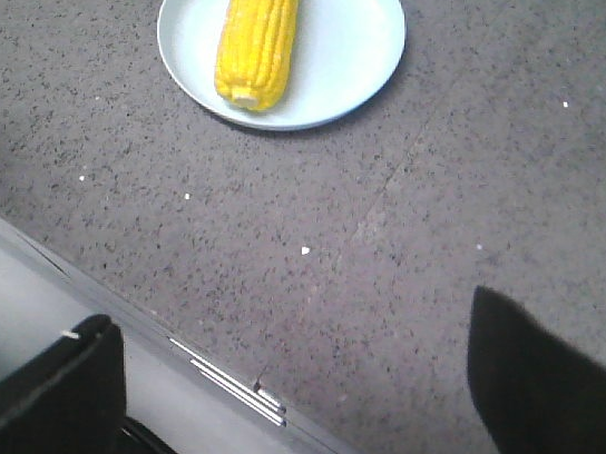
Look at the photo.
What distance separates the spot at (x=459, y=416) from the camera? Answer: 32.0 cm
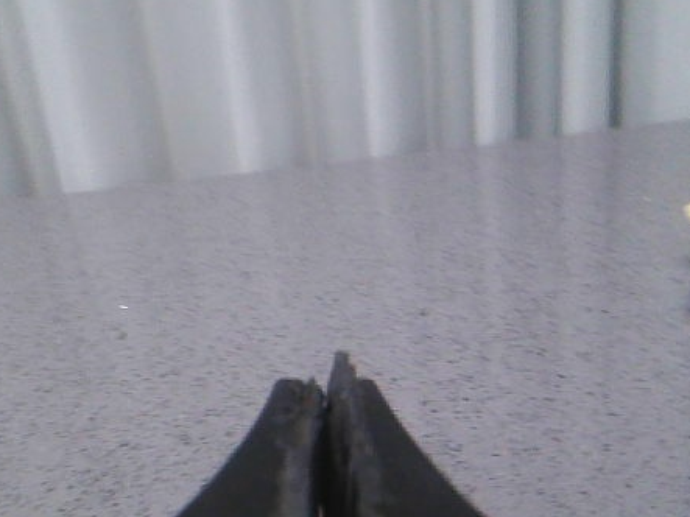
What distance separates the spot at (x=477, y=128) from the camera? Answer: 76.9 cm
